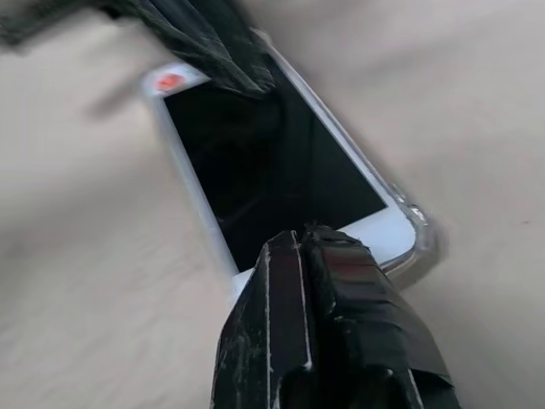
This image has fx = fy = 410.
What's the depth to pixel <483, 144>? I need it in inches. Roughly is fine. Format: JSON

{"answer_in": 6}

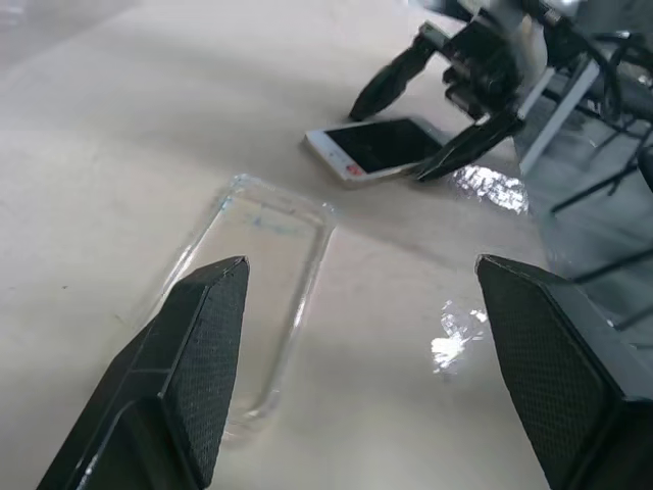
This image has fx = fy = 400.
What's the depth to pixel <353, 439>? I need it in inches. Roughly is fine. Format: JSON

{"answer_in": 6}

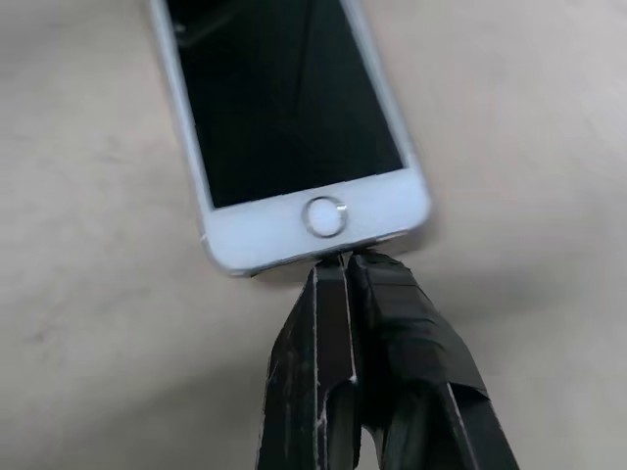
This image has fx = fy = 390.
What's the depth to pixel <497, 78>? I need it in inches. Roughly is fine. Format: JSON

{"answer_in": 5}

